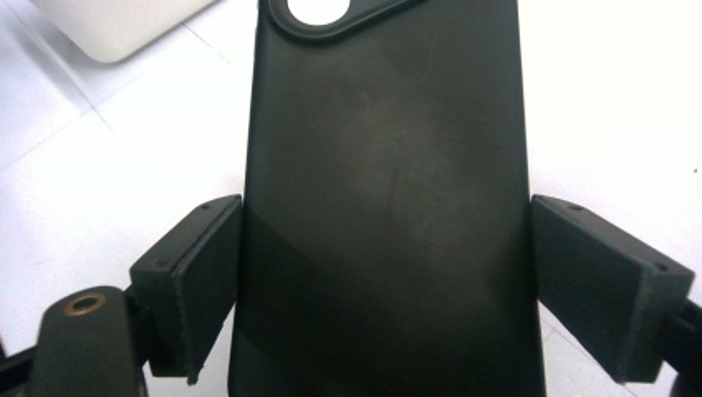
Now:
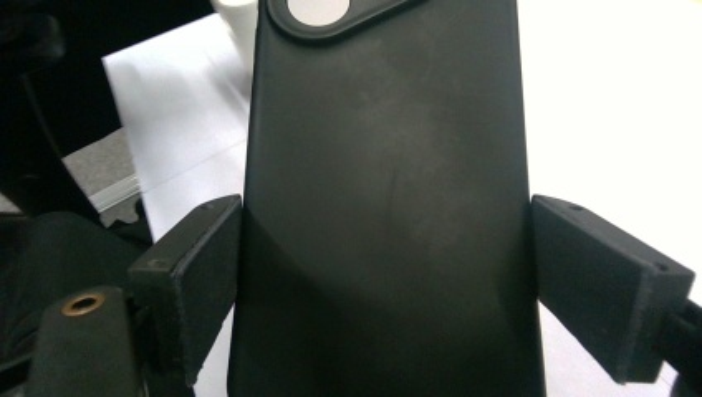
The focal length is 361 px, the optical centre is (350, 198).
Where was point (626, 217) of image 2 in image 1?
hidden
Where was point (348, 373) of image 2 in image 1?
moved
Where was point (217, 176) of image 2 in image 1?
[45, 168]
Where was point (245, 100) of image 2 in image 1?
[72, 67]
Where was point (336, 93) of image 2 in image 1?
moved
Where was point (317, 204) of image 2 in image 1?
moved
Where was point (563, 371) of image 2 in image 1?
hidden
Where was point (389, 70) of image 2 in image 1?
moved
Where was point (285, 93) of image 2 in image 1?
moved
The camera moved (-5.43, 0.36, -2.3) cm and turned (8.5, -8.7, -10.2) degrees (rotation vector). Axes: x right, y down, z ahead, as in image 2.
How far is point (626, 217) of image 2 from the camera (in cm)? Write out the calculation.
Same point in image 1: hidden, so can't triangulate
Depth by eye ≈ 21.5 cm
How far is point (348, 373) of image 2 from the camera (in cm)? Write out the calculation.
Same point in image 1: it moved, so can't triangulate
Depth by eye ≈ 7.7 cm
